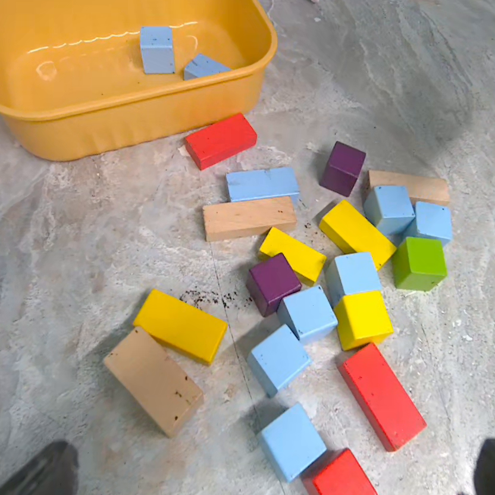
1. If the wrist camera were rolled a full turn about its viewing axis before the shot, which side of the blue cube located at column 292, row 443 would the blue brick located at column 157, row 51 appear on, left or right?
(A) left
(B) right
(A) left
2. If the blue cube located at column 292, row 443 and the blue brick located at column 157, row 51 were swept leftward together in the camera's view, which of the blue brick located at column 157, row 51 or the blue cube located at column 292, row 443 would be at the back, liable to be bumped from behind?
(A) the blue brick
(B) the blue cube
(B) the blue cube
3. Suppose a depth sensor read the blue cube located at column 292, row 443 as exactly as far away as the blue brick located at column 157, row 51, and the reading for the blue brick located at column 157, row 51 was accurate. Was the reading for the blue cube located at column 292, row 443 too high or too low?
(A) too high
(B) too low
(A) too high
